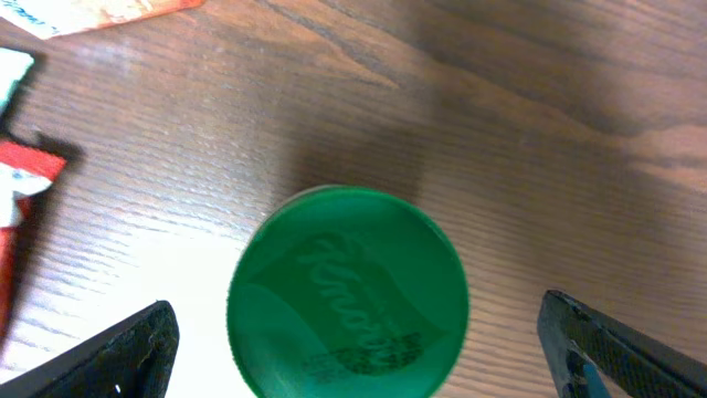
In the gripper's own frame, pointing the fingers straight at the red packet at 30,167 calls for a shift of 0.13 m left and 0.02 m up.
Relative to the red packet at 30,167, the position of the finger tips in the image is lower.
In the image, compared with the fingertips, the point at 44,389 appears lower.
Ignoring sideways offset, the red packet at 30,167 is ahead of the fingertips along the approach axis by 0.06 m.
